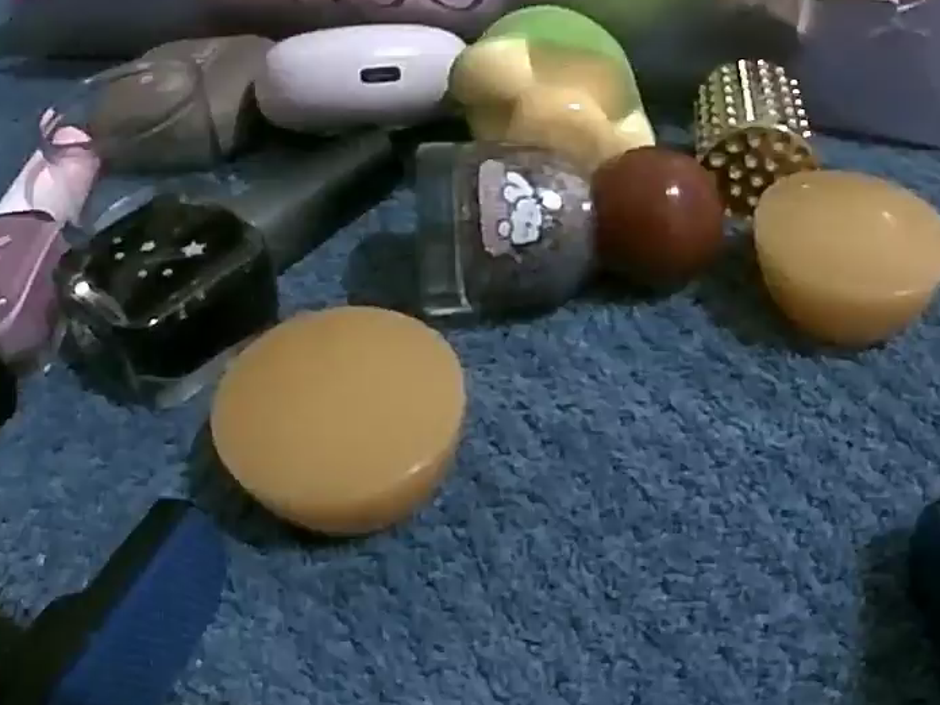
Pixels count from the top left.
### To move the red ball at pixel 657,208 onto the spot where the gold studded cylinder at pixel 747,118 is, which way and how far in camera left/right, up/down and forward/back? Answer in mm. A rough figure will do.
Right: 20 millimeters, up: 20 millimeters and forward: 16 millimeters

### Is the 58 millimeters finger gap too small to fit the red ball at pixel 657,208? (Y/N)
N

